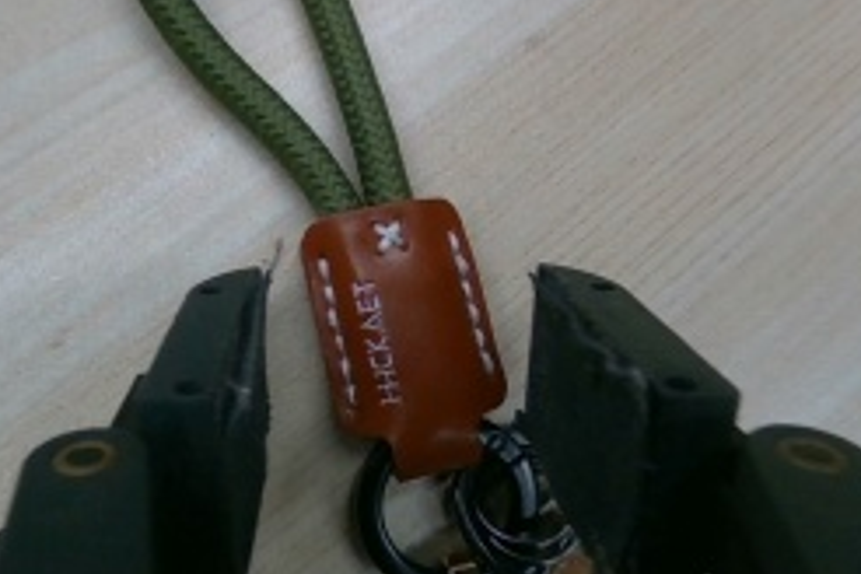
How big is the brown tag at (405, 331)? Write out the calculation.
True size ≈ 3.8 cm
Endpoints: (376, 209), (438, 471)
Apparent size = √((438 − 376)² + (471 − 209)²) = 269 px
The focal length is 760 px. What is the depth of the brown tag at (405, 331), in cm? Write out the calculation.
Distance from the camera = focal length × true size ÷ apparent size = 760 × 3.8 ÷ 269 = 10.7 cm
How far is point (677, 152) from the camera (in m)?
0.128
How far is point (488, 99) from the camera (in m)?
0.125
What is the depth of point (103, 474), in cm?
6.5
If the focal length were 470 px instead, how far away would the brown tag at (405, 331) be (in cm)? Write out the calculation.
Distance from the camera = focal length × true size ÷ apparent size = 470 × 3.8 ÷ 269 = 6.6 cm
